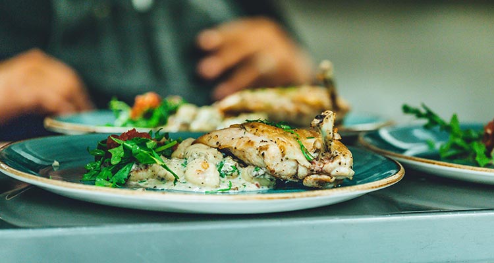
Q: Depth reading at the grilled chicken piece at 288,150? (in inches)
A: That's 21.3 in.
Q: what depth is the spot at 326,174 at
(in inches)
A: Roughly 21.0 in.
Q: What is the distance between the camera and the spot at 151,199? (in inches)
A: Approximately 17.7 in.
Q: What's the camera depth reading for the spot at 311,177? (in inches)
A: I'd estimate 20.9 in.
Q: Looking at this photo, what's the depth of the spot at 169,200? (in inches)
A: Around 17.7 in.
